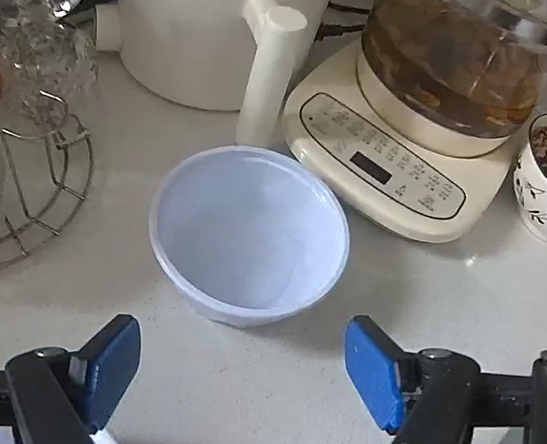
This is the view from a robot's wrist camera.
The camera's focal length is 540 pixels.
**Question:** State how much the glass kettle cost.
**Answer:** Can't tell from the photo.

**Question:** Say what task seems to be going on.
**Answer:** The gripper seems to be reaching toward the bowl on the counter, perhaps to pick it up.

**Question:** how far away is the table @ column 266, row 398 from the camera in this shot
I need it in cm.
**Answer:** 30.9

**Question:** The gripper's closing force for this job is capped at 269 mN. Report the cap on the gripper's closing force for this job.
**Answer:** The closing force is capped at 269 mN.

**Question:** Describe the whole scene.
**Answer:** A pale, empty bowl sits on a light countertop, with two blue-padded gripper fingers at the bottom of the view. Behind it are a white appliance with a handle and a glass kettle of brown liquid on a cream base with a control panel. A wire rack is on the left, and part of a patterned container shows at the right edge.

